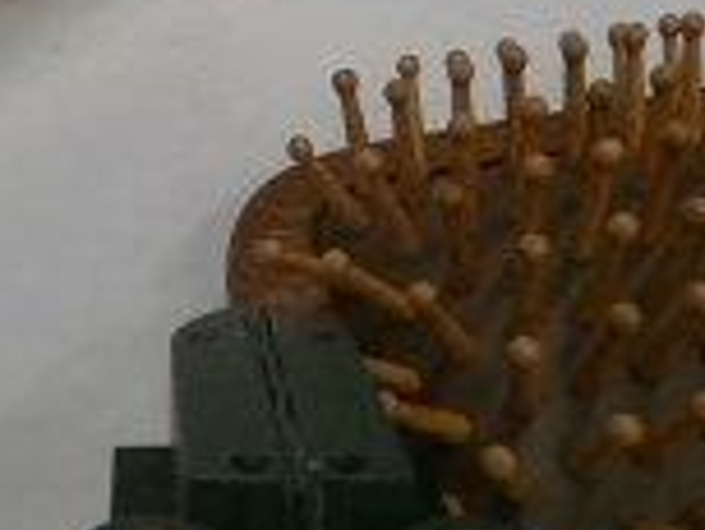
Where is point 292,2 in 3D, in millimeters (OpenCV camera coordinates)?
(-12, -47, 183)

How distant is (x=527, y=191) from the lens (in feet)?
0.41

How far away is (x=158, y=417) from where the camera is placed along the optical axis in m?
0.13

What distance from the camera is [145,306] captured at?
0.14m

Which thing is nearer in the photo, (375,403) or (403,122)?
(375,403)

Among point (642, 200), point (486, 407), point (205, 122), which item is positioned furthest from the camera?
point (205, 122)

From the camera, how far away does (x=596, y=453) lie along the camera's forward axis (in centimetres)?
10.2

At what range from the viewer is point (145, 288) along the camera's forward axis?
0.464ft

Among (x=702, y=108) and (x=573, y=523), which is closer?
(x=573, y=523)

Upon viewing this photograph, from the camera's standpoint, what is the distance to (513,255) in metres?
0.12

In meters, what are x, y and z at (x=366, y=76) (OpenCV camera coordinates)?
(0.001, -0.032, 0.174)

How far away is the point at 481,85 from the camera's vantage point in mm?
178

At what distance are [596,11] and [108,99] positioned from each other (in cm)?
8.9

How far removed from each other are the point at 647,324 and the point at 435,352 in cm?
2.3

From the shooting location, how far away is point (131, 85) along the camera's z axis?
0.17 meters

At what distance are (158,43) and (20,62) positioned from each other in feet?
0.08

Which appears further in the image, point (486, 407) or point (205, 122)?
point (205, 122)

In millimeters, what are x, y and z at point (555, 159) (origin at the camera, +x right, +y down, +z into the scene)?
(27, -14, 146)

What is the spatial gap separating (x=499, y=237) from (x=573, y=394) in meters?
0.03

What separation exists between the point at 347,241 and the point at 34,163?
54mm

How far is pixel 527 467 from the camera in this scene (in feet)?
0.34

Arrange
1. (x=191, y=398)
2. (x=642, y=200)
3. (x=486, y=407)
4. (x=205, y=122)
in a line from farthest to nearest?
(x=205, y=122) > (x=642, y=200) > (x=486, y=407) > (x=191, y=398)

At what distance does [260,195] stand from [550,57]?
0.07 metres
